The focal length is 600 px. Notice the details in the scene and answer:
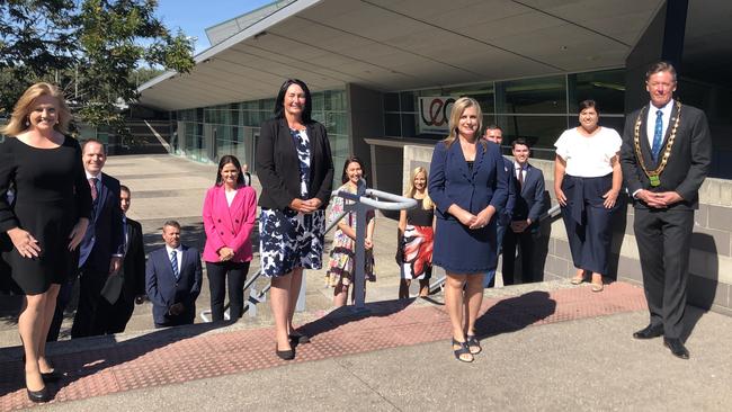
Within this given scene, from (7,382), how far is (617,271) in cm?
493

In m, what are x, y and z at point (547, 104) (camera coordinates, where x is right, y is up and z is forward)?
(4.14, 2.32, 13.73)

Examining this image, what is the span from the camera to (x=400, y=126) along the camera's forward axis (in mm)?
20125

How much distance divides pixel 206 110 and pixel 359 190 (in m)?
37.8

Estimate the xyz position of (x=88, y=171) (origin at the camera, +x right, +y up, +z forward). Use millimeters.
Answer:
(-1949, 241, 4234)

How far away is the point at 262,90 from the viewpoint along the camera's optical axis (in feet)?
82.4

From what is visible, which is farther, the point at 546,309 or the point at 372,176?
the point at 372,176

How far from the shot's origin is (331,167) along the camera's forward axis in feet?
12.3

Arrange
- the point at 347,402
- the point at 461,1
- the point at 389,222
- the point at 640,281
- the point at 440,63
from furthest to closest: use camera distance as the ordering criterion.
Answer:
1. the point at 389,222
2. the point at 440,63
3. the point at 461,1
4. the point at 640,281
5. the point at 347,402

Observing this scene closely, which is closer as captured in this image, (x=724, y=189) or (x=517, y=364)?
(x=517, y=364)

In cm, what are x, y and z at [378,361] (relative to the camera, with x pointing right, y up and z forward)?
(8, -92, 358)

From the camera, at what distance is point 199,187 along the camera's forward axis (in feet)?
89.4

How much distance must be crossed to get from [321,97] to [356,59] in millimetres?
6982

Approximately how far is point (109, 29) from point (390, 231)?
425 inches

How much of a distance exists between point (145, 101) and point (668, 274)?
163 feet

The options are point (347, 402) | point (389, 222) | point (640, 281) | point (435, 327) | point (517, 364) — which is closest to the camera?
point (347, 402)

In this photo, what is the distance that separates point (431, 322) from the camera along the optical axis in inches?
171

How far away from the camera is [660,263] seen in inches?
158

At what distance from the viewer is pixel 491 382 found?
3.34 m

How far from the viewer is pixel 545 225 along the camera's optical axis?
21.2 ft

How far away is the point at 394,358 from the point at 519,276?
354cm

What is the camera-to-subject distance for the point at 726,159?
9.72 meters

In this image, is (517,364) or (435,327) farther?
(435,327)
